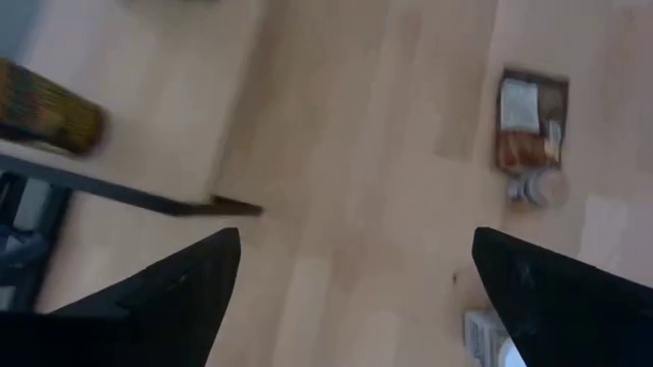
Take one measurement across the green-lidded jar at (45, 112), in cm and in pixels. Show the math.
Physical span ≈ 4.6 cm
Edges: (34, 145), (55, 84)
Span in the image = sqrt((55 - 34)^2 + (145 - 84)^2) = 65 px
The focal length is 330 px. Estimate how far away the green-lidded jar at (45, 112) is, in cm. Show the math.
Depth = focal length * physical span / span in the image = 330 * 4.6 / 65 = 23.4 cm
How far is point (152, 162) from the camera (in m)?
0.252
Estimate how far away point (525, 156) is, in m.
0.346
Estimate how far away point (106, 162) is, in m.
0.255
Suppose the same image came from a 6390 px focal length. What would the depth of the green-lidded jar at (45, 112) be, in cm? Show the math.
Depth = focal length * physical span / span in the image = 6390 * 4.6 / 65 = 452.2 cm
